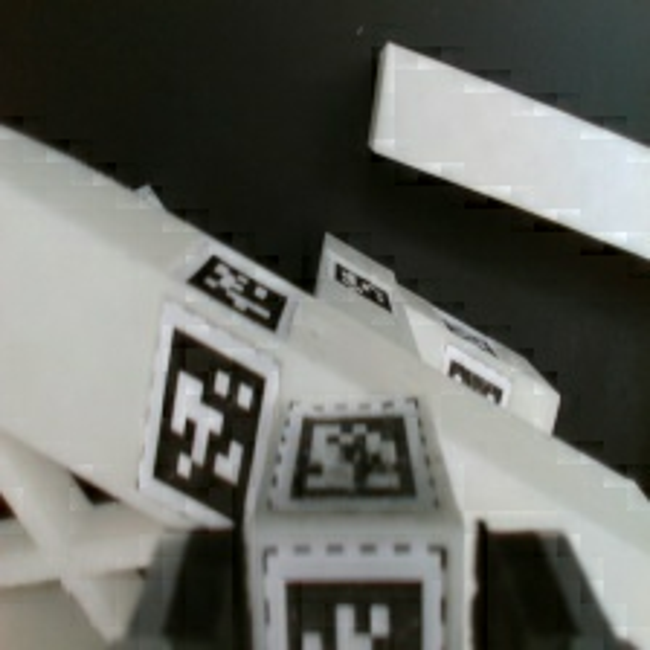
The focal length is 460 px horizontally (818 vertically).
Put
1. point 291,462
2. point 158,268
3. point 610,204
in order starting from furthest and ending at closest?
point 610,204 → point 158,268 → point 291,462

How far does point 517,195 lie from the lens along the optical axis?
0.156m

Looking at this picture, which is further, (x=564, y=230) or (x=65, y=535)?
(x=564, y=230)

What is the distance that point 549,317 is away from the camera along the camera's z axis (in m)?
0.194

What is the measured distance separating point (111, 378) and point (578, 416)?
186mm

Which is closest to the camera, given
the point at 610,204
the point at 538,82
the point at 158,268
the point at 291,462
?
the point at 291,462

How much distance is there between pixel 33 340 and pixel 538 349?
18.1 centimetres

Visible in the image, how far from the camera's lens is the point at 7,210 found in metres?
0.089

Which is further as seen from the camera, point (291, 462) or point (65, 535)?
point (65, 535)

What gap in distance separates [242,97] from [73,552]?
0.377 feet

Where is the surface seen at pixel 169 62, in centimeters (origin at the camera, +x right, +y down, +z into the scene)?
(-6.4, -5.8, 18.3)

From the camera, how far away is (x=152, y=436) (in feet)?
0.307

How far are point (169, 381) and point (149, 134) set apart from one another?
115 millimetres

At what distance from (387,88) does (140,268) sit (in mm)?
92

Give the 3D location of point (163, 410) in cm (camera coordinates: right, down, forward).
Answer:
(-3.3, 1.0, 9.3)

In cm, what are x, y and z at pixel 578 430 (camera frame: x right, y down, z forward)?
(10.8, 2.7, 20.0)

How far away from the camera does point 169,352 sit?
9.1 centimetres

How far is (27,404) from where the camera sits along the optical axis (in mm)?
94

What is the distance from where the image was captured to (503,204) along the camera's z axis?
18.8cm

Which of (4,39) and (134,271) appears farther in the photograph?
(4,39)

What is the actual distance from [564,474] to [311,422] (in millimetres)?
58

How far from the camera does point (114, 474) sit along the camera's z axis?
0.095m

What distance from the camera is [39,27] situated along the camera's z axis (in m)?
0.182
